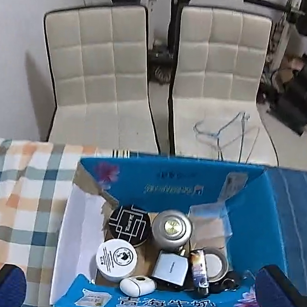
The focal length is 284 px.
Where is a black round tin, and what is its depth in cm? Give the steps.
Position in the image: (130, 224)
Edges: (110, 217), (150, 231)
Apparent size = sqrt((150 - 110)**2 + (231 - 217)**2) = 42 px
Actual size ~ 7.4 cm
Depth = focal length * actual size / apparent size = 284 * 7.4 / 42 = 50.0 cm
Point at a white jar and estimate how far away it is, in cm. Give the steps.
Position in the image: (117, 257)
Edges: (98, 249), (133, 271)
Apparent size = sqrt((133 - 98)**2 + (271 - 249)**2) = 41 px
Actual size ~ 6.6 cm
Depth = focal length * actual size / apparent size = 284 * 6.6 / 41 = 45.7 cm
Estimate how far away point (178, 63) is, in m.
1.040
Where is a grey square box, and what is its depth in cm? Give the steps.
Position in the image: (172, 267)
Edges: (155, 263), (187, 272)
Apparent size = sqrt((187 - 155)**2 + (272 - 263)**2) = 33 px
Actual size ~ 5.3 cm
Depth = focal length * actual size / apparent size = 284 * 5.3 / 33 = 45.6 cm
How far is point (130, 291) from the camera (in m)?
0.405
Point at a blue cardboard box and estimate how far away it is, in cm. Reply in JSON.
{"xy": [268, 226], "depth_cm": 41.3}
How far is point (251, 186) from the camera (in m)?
0.472
